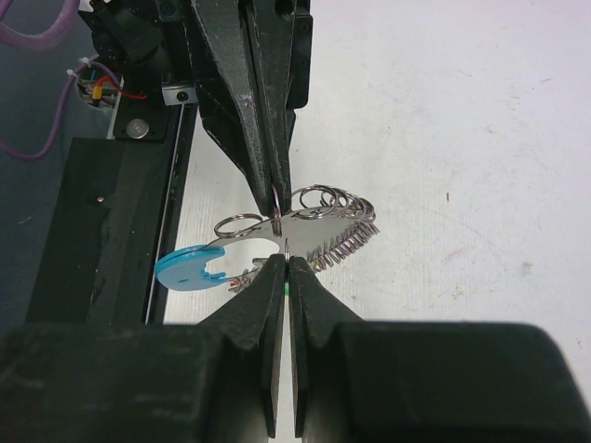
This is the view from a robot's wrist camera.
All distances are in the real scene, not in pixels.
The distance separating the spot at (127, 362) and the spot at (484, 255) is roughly 50.0 centimeters.
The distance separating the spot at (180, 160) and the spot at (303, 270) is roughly 41.0 centimeters.
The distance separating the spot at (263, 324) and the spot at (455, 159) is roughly 48.9 centimeters.
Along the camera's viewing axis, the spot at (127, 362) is 3.1 centimeters out.
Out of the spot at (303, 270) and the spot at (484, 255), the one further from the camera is the spot at (484, 255).
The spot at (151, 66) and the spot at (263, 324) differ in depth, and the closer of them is the spot at (263, 324).
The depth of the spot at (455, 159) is 50.0 centimeters.
